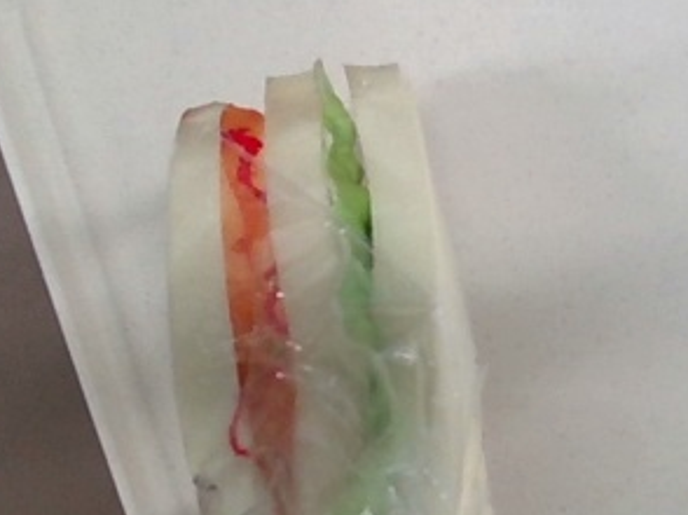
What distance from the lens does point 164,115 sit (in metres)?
0.242

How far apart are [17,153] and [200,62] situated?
0.173 ft

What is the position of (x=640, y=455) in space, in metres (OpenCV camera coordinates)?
(0.080, 0.053, 0.236)

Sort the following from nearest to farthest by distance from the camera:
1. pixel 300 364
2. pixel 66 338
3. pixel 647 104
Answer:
pixel 300 364 → pixel 647 104 → pixel 66 338

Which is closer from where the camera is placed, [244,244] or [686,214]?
[244,244]

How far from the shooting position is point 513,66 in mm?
225

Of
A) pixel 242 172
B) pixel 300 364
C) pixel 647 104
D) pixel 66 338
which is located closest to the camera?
pixel 300 364

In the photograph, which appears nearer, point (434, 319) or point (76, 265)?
point (434, 319)

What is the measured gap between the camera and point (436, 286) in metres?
0.154

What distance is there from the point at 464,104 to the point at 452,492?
0.113m

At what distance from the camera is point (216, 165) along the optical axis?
170 millimetres

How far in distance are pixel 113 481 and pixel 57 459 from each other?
0.69 inches

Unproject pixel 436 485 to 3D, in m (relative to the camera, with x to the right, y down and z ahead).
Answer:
(0.015, 0.036, 0.142)

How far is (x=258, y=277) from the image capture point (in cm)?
15.5

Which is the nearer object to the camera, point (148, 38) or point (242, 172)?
point (242, 172)

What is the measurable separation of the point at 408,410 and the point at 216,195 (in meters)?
0.053

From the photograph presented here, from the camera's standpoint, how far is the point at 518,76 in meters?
0.225

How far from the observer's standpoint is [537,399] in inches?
9.36

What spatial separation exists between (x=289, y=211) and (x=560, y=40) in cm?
9.9

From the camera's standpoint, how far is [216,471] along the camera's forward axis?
0.146 meters

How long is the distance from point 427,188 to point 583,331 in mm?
89

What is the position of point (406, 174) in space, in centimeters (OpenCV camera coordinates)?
(1.2, -1.5, 16.6)

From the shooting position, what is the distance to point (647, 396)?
233 mm
